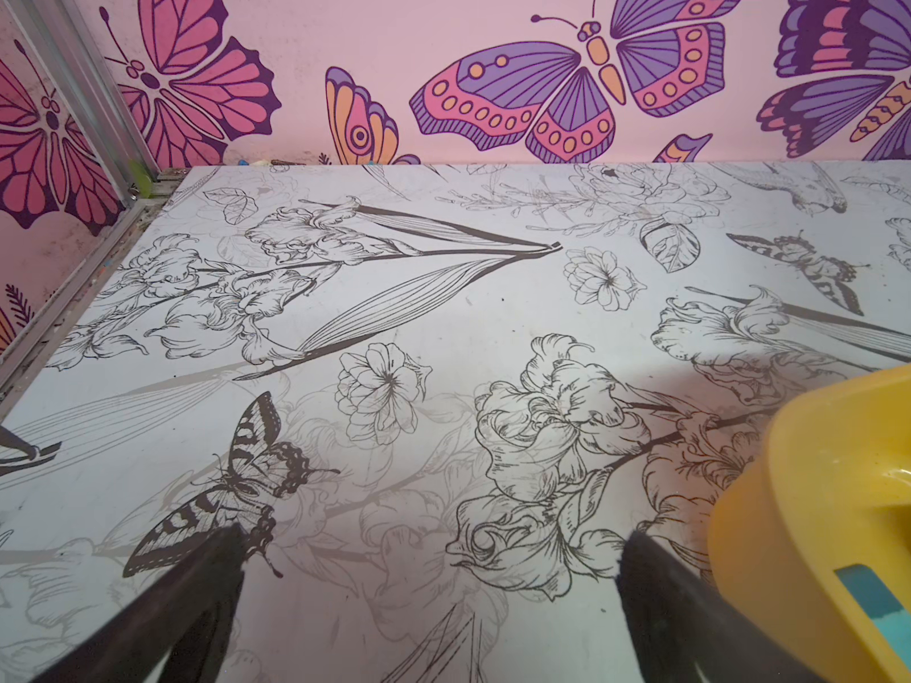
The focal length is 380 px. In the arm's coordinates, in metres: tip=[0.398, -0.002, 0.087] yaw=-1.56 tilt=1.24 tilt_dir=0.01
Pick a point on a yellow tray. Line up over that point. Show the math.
Yellow tray: at (870, 485)
Where the gripper would land: (440, 621)
Error right in the picture ~ 0.205 m
Error up in the picture ~ 0.048 m
Picture right, in the arm's axes = (cos(yaw), sin(yaw)) = (cos(-1.56), sin(-1.56)) = (0.011, -1.000)
Picture up, in the arm's axes = (-sin(yaw), cos(yaw)) = (1.000, 0.011)
Move = error right * picture right + error up * picture up = 0.205 * (0.011, -1.000) + 0.048 * (1.000, 0.011) = (0.050, -0.204) m
New position = tip + move = (0.398, -0.002) + (0.050, -0.204) = (0.448, -0.206) m
Distance to move = sqrt(0.050**2 + (-0.204)**2) = 0.210 m
Lined up already (within 0.02 m)? 0.210 >= 0.02, so no
